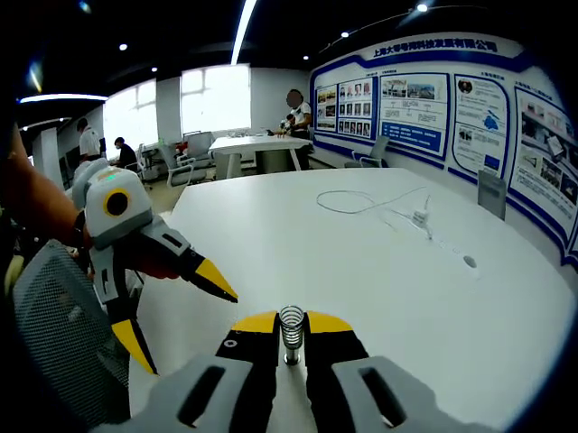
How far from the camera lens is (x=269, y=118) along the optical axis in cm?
398.0

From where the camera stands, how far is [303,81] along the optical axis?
3.771m

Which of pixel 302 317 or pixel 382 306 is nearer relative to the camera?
pixel 302 317

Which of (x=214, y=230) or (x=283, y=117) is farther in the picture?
(x=283, y=117)

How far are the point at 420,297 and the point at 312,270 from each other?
0.175 meters

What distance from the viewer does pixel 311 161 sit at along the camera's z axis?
453.2 cm

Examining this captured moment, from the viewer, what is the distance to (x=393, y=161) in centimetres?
231.8

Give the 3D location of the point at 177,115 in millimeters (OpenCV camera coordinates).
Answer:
(-2594, -2437, 3226)

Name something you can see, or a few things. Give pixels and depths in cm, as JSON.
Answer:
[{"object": "spring", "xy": [291, 327], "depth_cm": 10.9}]

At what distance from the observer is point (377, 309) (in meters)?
0.212

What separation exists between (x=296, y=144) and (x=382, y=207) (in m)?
1.794

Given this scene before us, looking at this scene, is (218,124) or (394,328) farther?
(218,124)

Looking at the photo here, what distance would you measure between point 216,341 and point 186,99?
4759mm

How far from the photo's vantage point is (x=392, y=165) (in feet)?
7.743

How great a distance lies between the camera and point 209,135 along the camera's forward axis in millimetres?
2865

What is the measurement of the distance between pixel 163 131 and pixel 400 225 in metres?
4.785

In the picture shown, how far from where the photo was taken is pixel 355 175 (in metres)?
0.765

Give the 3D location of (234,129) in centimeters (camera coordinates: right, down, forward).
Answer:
(-132.5, -215.8, 384.8)
